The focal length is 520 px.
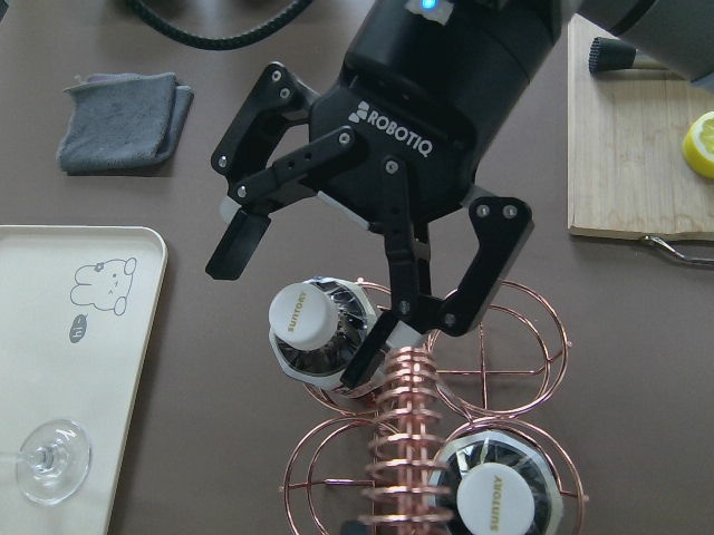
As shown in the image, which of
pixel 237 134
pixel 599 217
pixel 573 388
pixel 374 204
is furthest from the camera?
pixel 599 217

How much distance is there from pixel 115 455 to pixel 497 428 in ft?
1.05

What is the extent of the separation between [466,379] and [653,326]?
158 mm

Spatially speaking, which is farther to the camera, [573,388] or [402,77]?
[573,388]

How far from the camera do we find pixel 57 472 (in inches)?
17.43

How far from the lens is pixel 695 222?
0.44 m

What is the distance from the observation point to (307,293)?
11.31 inches

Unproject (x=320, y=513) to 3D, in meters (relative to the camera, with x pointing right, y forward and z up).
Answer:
(-0.029, 0.409, -0.192)

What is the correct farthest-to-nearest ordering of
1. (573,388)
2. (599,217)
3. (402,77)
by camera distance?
1. (599,217)
2. (573,388)
3. (402,77)

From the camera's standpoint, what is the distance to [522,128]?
511 millimetres

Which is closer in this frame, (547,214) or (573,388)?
(573,388)

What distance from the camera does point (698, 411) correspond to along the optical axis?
39.6cm

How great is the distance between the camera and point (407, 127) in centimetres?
20.0

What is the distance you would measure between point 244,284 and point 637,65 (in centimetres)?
42.6

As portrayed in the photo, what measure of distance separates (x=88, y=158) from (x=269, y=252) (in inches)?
9.19

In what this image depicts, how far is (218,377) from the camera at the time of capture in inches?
18.16

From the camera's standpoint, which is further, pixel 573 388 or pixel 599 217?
pixel 599 217

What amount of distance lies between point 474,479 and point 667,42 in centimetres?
23.1

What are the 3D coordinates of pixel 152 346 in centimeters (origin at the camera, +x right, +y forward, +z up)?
(-19.0, 48.1, -7.0)

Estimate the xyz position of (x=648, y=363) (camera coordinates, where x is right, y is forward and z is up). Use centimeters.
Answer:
(23.3, 41.4, -7.5)

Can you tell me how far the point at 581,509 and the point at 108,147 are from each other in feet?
1.84

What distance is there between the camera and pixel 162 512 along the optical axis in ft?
1.40

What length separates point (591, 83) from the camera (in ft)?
1.66
